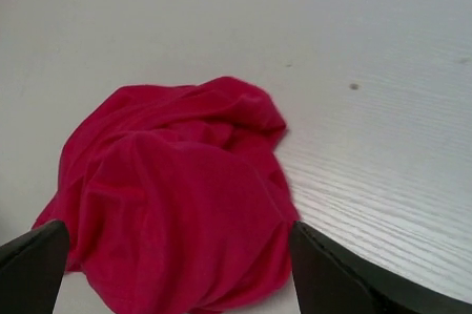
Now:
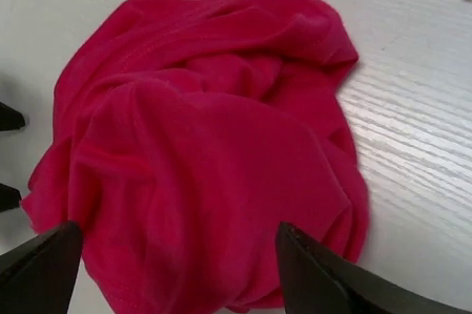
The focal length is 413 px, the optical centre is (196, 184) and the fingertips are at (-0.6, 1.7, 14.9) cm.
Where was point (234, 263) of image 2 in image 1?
[204, 264]
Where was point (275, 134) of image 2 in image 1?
[230, 169]
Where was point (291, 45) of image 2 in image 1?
[239, 115]
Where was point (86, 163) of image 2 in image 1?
[96, 192]
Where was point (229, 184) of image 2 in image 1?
[200, 203]
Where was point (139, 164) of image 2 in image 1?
[136, 191]
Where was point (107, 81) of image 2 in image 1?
[112, 136]
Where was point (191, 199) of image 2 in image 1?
[173, 214]
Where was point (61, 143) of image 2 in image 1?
[74, 182]
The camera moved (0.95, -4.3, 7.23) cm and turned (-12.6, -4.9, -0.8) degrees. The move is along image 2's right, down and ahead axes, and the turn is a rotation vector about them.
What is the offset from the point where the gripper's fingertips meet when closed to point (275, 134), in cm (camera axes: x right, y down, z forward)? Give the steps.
Same point in image 1: (230, 169)
Lens distortion: small
Corrected for the turn = (230, 169) rotated by (12.6, 4.9, 0.8) degrees = (269, 76)
Parallax in y = 76 - 134 = -58 px
Pixels from centre = 76 - 184 = -108 px
Depth = (focal length * move down - pixels from centre * move ahead) / parallax = (413 * (-4.3) - (-108) * 7.23) / (-58) = (-1775.9 - (-780.84)) / (-58) = -995.06 / (-58) = 17.2 cm
Right of the camera = (x - centre x) * depth / focal length = (275 - 196) * 17.2 / 413 = 3.3 cm
Down from the camera = (y - centre y) * depth / focal length = (134 - 184) * 17.2 / 413 = -2.1 cm
Offset = (right, down, depth) - fingertips = (3.3, -2.1, 17.2) - (-0.6, 1.7, 14.9) = (3.9, -3.8, 2.3) cm
Between the fingers? no
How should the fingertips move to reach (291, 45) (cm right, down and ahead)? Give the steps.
Same point in image 1: (239, 115)
Lens distortion: small
Corrected for the turn = (239, 115) rotated by (12.6, 4.9, 0.8) degrees = (281, 16)
Parallax in y = 16 - 45 = -29 px
Pixels from centre = 16 - 184 = -168 px
Depth = (focal length * move down - pixels from centre * move ahead) / parallax = (413 * (-4.3) - (-168) * 7.23) / (-29) = (-1775.9 - (-1214.64)) / (-29) = -561.26 / (-29) = 19.4 cm
Right of the camera = (x - centre x) * depth / focal length = (291 - 196) * 19.4 / 413 = 4.5 cm
Down from the camera = (y - centre y) * depth / focal length = (45 - 184) * 19.4 / 413 = -6.5 cm
Offset = (right, down, depth) - fingertips = (4.5, -6.5, 19.4) - (-0.6, 1.7, 14.9) = (5.1, -8.2, 4.5) cm
Between the fingers? no
